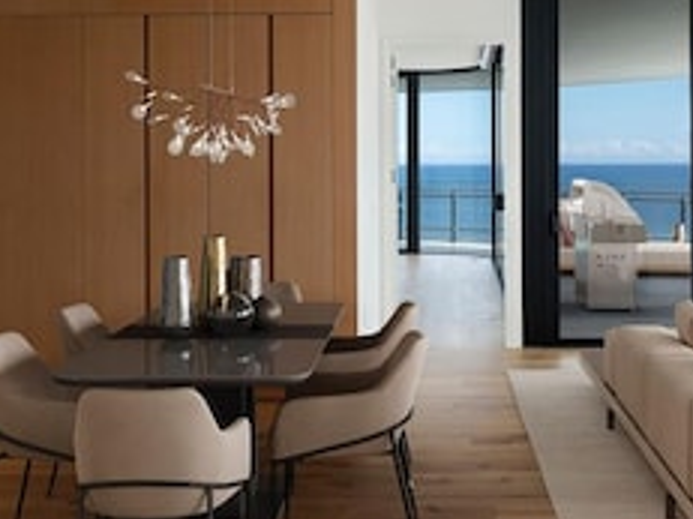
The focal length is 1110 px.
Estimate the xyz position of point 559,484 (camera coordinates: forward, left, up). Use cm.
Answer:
(494, -95, -98)

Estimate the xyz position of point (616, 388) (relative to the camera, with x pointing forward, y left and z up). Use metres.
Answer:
(5.47, -1.34, -0.63)

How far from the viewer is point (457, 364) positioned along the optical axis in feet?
25.3

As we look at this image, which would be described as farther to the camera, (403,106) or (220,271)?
(403,106)

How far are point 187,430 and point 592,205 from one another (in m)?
5.48

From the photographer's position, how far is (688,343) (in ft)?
16.9

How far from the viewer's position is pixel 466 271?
42.0 feet

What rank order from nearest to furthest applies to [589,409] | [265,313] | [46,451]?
[46,451] → [265,313] → [589,409]

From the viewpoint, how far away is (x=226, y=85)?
670 centimetres

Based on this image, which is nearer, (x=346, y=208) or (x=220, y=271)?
(x=220, y=271)

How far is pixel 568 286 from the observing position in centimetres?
841

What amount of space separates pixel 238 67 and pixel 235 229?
975 mm

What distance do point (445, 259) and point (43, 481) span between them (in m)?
9.05

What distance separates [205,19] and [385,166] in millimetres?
2197

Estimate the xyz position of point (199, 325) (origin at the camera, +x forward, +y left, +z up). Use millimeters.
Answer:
(4938, 632, -276)

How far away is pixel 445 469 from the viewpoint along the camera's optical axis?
526 centimetres

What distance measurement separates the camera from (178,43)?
6.66 metres

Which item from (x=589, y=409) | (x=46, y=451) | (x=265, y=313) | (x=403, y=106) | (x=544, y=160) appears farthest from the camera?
(x=403, y=106)

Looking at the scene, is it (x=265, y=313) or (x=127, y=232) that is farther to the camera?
(x=127, y=232)

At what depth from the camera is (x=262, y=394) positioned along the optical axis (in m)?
6.93

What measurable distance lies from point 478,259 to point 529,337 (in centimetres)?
557

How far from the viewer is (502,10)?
811 cm

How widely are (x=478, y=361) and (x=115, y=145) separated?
9.53 ft
